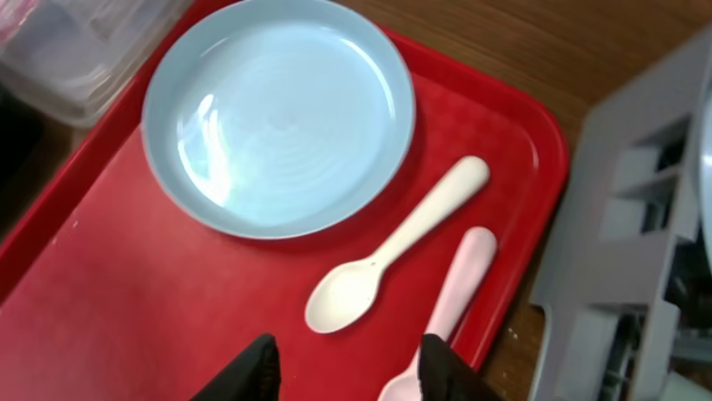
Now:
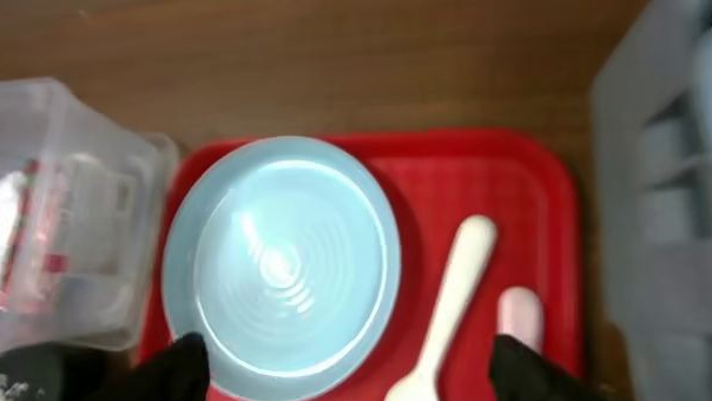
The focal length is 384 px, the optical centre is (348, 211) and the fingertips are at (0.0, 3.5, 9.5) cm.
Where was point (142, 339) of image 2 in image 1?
[99, 124]
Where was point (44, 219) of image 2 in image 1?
out of view
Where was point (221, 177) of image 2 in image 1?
[256, 14]
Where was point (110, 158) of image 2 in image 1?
out of view
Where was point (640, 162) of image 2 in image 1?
[614, 173]
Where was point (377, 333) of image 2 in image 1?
[344, 216]
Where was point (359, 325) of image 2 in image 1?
[330, 203]
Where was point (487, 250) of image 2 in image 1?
[473, 190]
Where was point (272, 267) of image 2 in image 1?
[273, 123]
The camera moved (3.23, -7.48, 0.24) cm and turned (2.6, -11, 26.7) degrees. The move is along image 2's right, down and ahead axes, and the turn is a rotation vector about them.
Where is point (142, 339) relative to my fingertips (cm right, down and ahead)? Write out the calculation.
In image 1: (99, 124)
Lens distortion: small
Corrected for the turn = (99, 124) rotated by (-2.6, 11, -26.7) degrees = (185, 242)
Shift in y = 242 - 339 = -97 px
Pixels from centre = 242 - 211 = 31 px
Depth = (focal length × move down - pixels from centre × move ahead) / shift = (384 × (-7.48) - 31 × 0.24) / (-97) = (-2872.32 - 7.44) / (-97) = -2879.76 / (-97) = 29.7 cm
Right of the camera ≈ -16.2 cm
Down from the camera ≈ 10.0 cm
Offset = (right, down, depth) - fingertips = (-16.2, 10.0, 29.7) - (0.0, 3.5, 9.5) = (-16.2, 6.5, 20.2) cm
Between the fingers? no
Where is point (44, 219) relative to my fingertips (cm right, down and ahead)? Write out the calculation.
In image 1: out of view, so can't triangulate
Estimated depth ≈ 23.5 cm
Right of the camera ≈ -18.9 cm
Down from the camera ≈ 0.5 cm
Offset = (right, down, depth) - fingertips = (-18.9, 0.5, 23.5) - (0.0, 3.5, 9.5) = (-18.9, -3.0, 14.0) cm
Between the fingers? no
